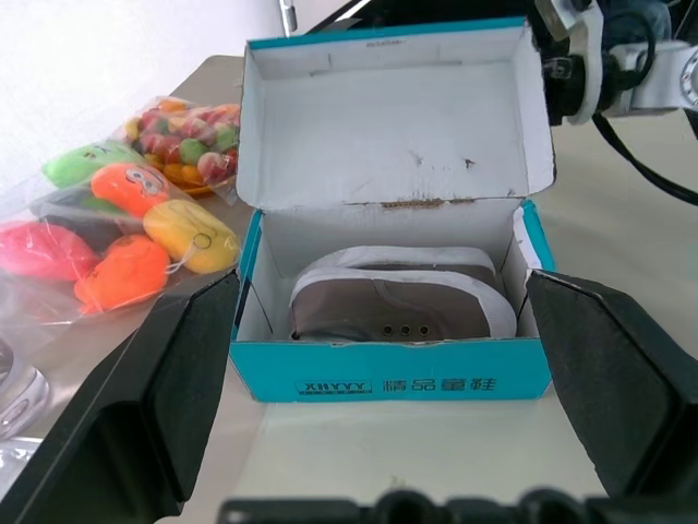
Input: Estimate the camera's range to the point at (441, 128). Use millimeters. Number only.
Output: 321
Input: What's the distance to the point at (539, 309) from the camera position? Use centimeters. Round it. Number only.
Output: 10
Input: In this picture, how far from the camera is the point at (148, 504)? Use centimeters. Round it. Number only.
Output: 6
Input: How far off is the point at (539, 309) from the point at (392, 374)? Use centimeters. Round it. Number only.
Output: 19
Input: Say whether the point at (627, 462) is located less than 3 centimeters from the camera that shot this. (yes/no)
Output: No
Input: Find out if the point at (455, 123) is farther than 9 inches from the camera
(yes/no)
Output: Yes
